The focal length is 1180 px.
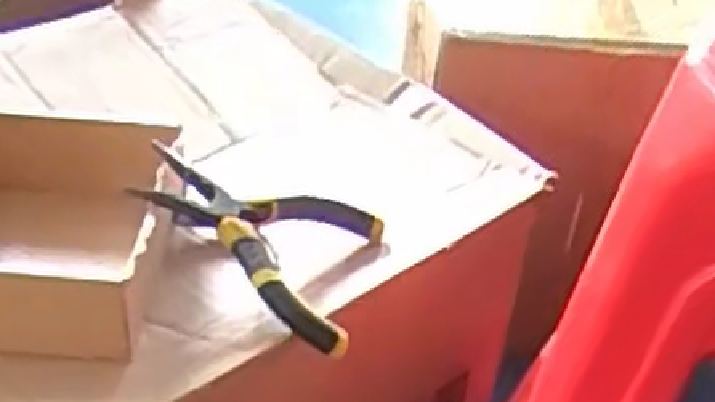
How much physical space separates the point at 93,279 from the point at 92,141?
0.14 m

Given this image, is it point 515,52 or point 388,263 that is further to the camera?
point 515,52

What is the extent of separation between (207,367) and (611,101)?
0.49 metres

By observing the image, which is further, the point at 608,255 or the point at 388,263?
the point at 388,263

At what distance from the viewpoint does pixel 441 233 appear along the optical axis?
0.74 meters

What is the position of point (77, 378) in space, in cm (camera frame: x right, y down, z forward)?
(-14.2, 9.0, 59.6)

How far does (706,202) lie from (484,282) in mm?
251

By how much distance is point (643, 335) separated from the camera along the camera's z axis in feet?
1.88

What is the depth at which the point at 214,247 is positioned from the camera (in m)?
0.70

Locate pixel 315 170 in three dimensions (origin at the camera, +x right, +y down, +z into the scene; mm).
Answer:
(-28, -20, 796)

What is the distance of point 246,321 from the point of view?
0.64 meters

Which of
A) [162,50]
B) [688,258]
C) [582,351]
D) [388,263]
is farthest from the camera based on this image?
[162,50]

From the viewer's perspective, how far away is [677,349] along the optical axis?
0.56 m

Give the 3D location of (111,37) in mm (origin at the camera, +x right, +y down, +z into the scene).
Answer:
(-179, -118, 878)

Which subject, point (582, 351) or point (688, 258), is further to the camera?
point (582, 351)

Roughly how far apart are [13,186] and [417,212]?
10.09 inches

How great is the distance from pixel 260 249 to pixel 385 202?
156 mm

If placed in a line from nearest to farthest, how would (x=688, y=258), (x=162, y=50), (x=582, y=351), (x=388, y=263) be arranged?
(x=688, y=258) < (x=582, y=351) < (x=388, y=263) < (x=162, y=50)

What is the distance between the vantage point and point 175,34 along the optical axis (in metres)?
0.87

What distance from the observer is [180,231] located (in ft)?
2.29

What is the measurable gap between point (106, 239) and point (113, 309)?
0.10m

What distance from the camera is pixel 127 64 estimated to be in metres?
0.86

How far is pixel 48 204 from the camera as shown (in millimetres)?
734
